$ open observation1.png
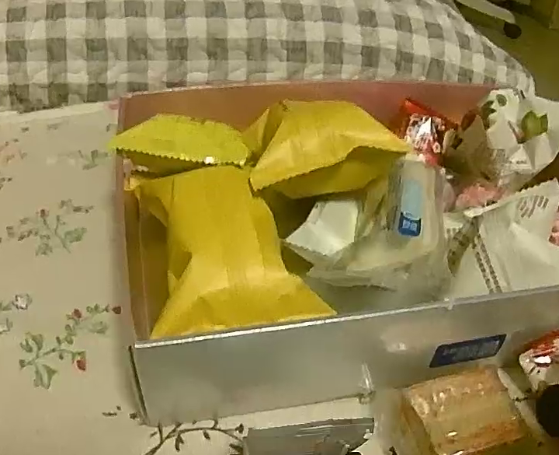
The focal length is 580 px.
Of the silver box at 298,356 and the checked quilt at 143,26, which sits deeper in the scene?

checked quilt

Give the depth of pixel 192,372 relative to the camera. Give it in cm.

18.9

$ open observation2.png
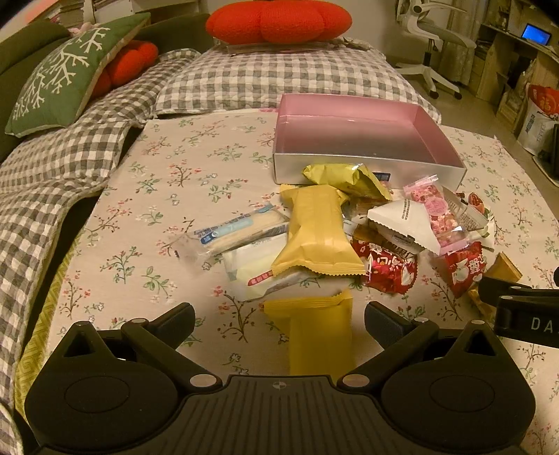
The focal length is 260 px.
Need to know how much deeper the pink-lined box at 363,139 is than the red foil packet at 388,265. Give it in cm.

16.7

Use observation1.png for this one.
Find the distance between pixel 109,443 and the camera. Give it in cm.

19.6

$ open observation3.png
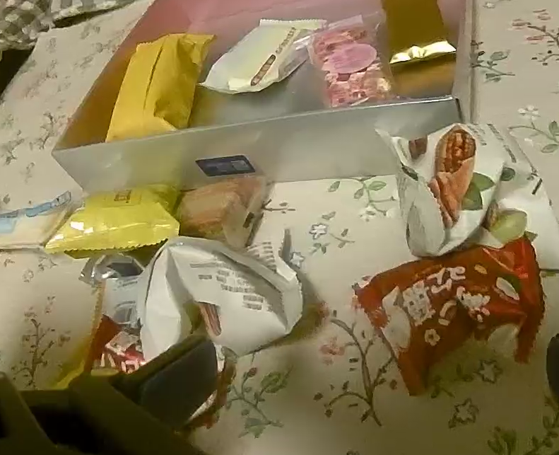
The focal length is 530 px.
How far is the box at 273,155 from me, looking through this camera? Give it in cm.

26.7

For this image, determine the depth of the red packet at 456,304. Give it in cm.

17.4

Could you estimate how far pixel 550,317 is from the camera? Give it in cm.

18.5

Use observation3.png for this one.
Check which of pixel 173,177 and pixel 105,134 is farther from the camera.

pixel 105,134

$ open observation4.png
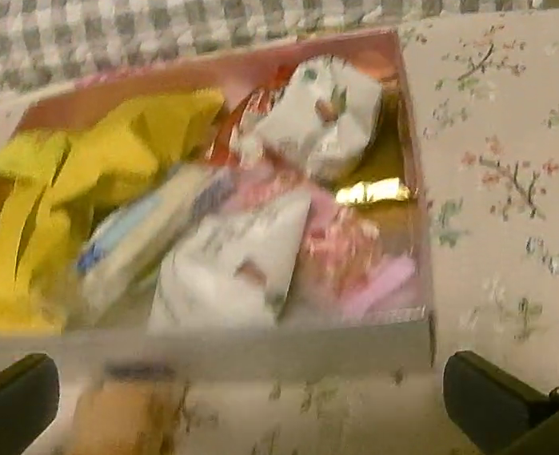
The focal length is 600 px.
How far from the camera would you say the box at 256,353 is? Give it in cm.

23.5

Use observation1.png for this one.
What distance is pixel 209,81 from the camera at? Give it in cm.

44.0

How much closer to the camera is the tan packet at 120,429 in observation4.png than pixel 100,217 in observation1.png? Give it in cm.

6.7

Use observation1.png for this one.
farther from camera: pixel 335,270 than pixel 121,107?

No

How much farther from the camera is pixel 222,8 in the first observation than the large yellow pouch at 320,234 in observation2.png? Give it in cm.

22.9

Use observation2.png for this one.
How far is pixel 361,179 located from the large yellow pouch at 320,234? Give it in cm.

7.1

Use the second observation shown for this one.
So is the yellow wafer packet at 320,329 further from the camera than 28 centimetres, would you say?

No

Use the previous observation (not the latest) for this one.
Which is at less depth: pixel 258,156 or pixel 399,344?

pixel 399,344

